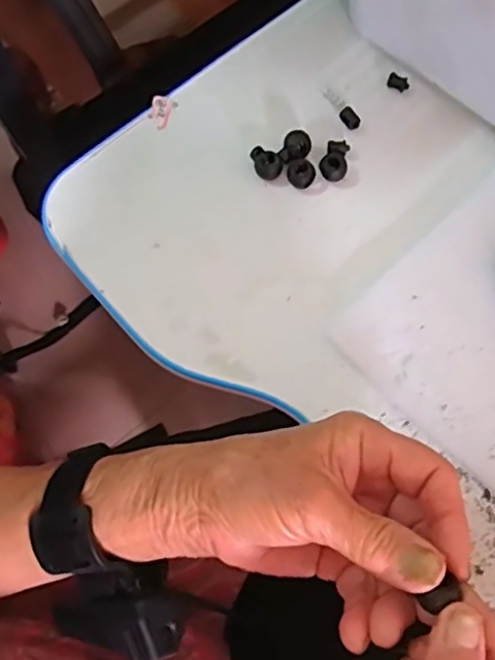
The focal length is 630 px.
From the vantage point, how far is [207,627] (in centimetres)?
43.7

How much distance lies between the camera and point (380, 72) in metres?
0.434

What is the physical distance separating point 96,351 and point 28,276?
0.185m

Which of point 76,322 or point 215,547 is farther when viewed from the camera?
point 76,322

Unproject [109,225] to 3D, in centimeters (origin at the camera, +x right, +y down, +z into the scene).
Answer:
(-8.4, -6.4, 40.9)

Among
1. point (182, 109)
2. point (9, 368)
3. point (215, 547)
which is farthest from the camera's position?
point (9, 368)

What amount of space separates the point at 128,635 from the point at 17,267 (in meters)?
0.936

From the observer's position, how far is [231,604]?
454mm

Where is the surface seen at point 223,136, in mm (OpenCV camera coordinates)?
(-14, -126, 424)

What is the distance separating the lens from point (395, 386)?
0.358m

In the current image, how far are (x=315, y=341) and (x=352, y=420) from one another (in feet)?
0.332

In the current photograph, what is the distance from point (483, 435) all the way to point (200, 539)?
168 mm

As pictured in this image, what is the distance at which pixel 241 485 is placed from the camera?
26.2 centimetres

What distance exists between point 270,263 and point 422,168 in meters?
0.118

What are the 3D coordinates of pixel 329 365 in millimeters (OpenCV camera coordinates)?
(50, 22, 368)

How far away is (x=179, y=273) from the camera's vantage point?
39.9 centimetres

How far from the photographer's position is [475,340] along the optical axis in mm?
358

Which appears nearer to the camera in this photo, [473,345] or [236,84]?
[473,345]

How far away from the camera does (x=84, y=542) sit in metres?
0.297

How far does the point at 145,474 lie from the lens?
0.294m

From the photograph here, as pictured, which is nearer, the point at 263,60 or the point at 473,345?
the point at 473,345

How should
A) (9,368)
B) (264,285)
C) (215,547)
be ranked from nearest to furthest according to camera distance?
(215,547) < (264,285) < (9,368)

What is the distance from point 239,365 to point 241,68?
210mm
